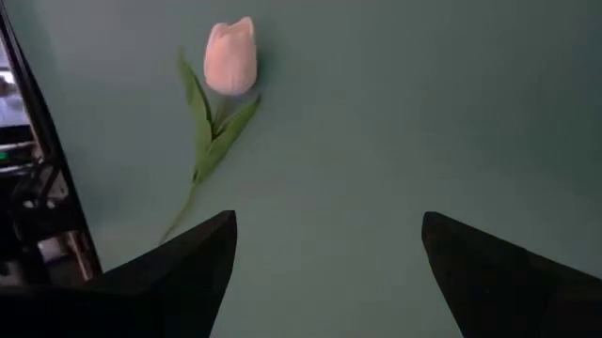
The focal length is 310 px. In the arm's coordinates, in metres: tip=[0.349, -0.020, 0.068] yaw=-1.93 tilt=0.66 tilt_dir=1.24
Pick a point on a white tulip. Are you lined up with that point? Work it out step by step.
White tulip: pixel (230, 56)
Where the gripper would land if it went straight down: (412, 162)
Gap right in the image ~ -0.102 m
Gap up in the image ~ 0.053 m
Image right, in the arm's axes = (cos(yaw), sin(yaw)) = (cos(-1.93), sin(-1.93)) = (-0.352, -0.936)
Image up, in the arm's axes = (-sin(yaw), cos(yaw)) = (0.936, -0.352)
Move = gap right * image right + gap up * image up = -0.102 * (-0.352, -0.936) + 0.053 * (0.936, -0.352) = (0.086, 0.077) m
Goal = tip + move = (0.349, -0.020) + (0.086, 0.077) = (0.435, 0.057) m
Length of the move = sqrt(0.086**2 + 0.077**2) = 0.115 m
Lined up (within 0.02 m)? 0.115 >= 0.02, so no
